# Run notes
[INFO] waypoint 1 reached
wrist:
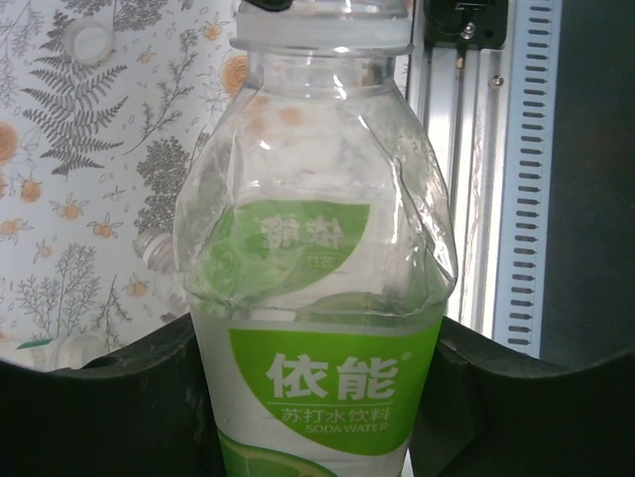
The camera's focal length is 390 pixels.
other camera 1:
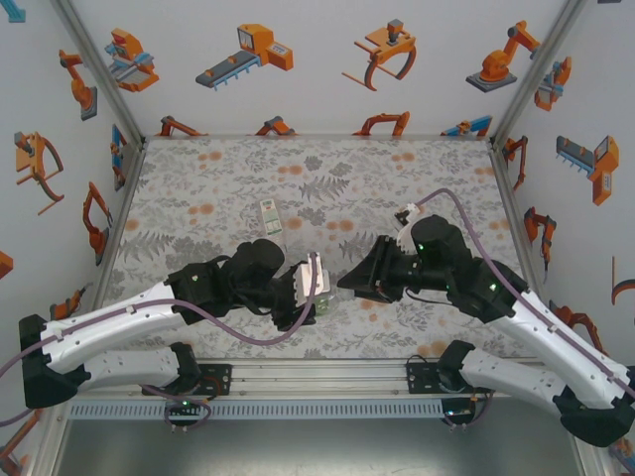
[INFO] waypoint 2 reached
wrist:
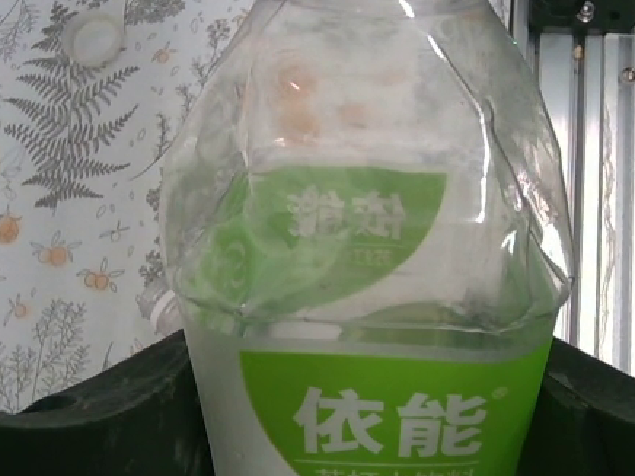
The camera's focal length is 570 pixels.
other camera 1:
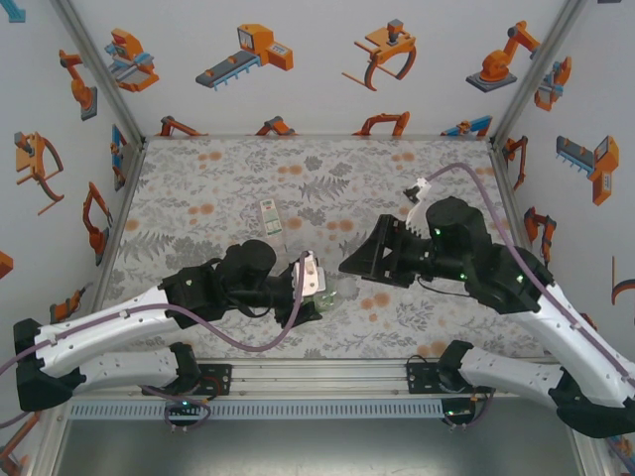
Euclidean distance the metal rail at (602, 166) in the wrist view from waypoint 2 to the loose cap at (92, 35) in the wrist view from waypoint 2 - 37 centimeters
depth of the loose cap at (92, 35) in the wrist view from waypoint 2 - 43 centimeters
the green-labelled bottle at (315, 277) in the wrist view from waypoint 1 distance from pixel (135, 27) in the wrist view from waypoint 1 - 39 centimeters
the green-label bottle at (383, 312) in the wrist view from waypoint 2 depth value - 7 centimeters
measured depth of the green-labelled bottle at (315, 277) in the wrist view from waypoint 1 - 7 centimeters
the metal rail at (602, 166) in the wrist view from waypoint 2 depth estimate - 35 centimeters
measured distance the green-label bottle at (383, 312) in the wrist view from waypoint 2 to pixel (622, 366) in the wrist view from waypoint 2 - 32 centimeters
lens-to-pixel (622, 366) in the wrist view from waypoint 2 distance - 33 centimeters
